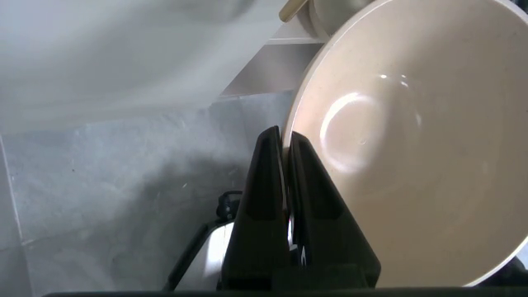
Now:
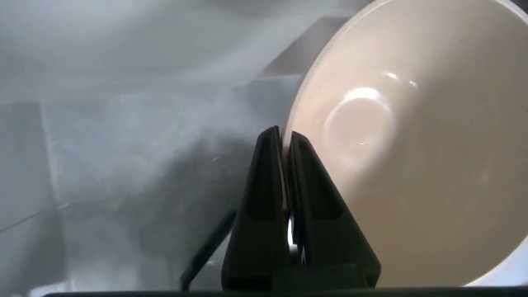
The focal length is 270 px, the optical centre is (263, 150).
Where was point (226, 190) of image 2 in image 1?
[198, 208]
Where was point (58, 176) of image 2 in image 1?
[21, 211]
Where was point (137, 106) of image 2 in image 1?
[103, 134]
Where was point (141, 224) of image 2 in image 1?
[113, 251]
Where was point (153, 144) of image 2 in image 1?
[122, 170]
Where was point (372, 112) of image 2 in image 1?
moved
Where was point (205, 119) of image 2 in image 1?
[172, 141]
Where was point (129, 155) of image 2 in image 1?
[97, 182]
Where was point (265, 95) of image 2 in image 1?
[228, 115]
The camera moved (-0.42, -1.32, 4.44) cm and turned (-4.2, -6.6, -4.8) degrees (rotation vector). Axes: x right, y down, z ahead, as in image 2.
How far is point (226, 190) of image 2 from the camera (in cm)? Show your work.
In image 1: (198, 208)
Lens distortion: small
Corrected for the turn = (198, 208) rotated by (4.2, 6.6, 4.8) degrees = (227, 182)
Disparity in y = 182 − 190 = -8 px, too small to triangulate
Estimated depth ≈ 69.8 cm
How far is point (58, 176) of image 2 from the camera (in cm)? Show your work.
In image 1: (21, 211)
Lens distortion: small
Corrected for the turn = (21, 211) rotated by (4.2, 6.6, 4.8) degrees = (71, 169)
Disparity in x = 71 − 58 = 13 px
Pixels from centre = 71 − 263 = -192 px
Depth = (focal length × move right − pixels from centre × move ahead) / disparity = (270 × (-0.42) − (-192) × 4.44) / 13 = (-113.4 − (-852.48)) / 13 = 739.08 / 13 = 56.9 cm
